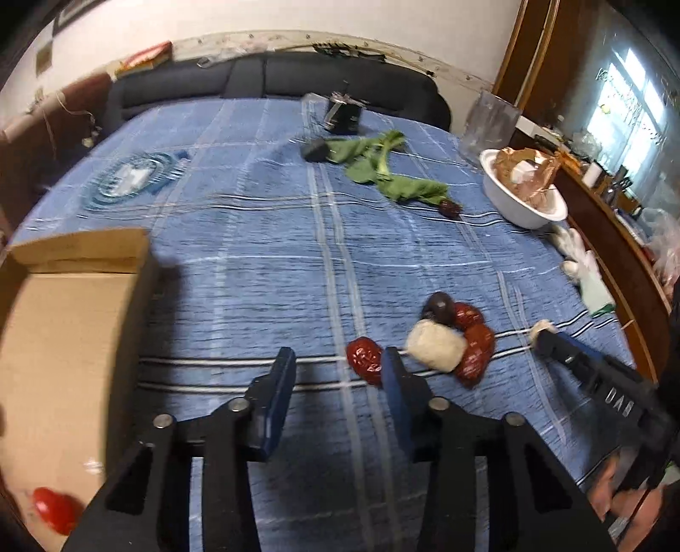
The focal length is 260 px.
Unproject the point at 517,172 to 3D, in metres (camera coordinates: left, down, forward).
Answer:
(-0.254, -0.161, 0.282)

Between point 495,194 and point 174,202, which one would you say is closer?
point 174,202

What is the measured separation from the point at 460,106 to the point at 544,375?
1545 millimetres

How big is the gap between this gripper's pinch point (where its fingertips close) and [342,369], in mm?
16

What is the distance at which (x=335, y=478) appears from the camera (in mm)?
103

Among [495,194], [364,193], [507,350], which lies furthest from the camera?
[495,194]

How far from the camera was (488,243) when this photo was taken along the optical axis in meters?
0.246

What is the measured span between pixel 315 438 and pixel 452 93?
5.324ft

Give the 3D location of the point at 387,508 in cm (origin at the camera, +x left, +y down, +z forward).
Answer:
(-2.5, 11.3, 9.5)

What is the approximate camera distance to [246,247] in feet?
0.592

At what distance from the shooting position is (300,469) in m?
0.103

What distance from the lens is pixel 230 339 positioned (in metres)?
0.138

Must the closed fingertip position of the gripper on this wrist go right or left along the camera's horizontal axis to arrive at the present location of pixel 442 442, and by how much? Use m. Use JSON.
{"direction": "right", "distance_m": 0.029}

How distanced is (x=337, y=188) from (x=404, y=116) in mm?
1073

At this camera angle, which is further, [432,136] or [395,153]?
[432,136]

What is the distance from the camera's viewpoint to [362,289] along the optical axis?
0.175 m

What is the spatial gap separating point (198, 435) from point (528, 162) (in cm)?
42.7

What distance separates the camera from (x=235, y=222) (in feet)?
0.641

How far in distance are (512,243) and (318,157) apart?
24.5 centimetres

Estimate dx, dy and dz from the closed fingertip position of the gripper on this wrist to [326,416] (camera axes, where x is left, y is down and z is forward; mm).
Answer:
(6, 33, -7)

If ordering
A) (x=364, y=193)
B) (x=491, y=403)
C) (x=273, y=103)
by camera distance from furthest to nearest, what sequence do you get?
(x=273, y=103)
(x=364, y=193)
(x=491, y=403)

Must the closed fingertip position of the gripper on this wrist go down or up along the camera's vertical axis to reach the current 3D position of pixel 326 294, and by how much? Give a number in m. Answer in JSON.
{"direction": "up", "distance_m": 0.029}

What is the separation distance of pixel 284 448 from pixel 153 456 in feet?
0.244

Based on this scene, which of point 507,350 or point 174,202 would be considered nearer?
point 507,350

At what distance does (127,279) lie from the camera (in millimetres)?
142

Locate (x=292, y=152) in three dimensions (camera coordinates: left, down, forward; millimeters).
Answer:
(57, -163, 288)

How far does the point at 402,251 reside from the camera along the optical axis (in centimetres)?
20.5
